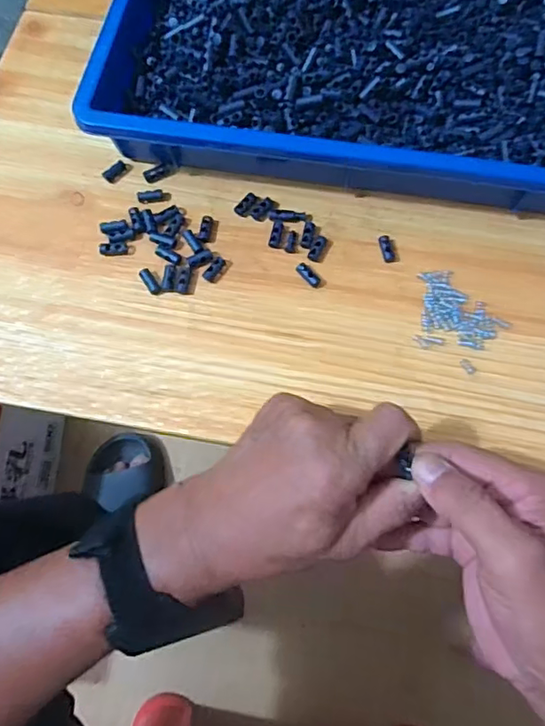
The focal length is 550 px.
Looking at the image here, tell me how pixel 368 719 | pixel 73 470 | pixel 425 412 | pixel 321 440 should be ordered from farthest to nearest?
pixel 73 470 → pixel 368 719 → pixel 425 412 → pixel 321 440

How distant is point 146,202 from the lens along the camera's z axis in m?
0.398

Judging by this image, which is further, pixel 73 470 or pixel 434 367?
pixel 73 470

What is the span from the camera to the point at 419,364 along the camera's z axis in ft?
1.178

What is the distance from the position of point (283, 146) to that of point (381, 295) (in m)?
0.122

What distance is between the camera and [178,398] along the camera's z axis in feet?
1.196

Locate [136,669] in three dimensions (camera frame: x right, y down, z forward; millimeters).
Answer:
(-186, 419, 825)

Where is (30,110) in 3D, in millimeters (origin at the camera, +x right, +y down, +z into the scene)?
(-191, -201, 434)

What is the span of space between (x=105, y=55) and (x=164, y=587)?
13.09 inches

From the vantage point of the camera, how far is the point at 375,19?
1.264ft

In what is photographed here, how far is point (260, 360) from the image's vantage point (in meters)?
0.368

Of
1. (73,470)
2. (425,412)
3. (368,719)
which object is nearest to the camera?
(425,412)

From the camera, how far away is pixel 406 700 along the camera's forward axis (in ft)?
2.519

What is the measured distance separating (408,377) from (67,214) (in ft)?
0.876

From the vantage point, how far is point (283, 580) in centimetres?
81.6

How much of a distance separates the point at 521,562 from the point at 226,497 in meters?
0.139

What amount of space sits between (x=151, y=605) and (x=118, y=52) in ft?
1.139

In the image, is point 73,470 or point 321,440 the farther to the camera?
point 73,470

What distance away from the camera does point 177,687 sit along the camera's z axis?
0.814 metres

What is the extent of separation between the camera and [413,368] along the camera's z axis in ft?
1.178

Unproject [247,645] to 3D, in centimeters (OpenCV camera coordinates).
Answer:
(-3.3, 38.9, 81.7)

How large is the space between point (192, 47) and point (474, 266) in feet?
0.819

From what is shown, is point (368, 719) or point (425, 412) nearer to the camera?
point (425, 412)
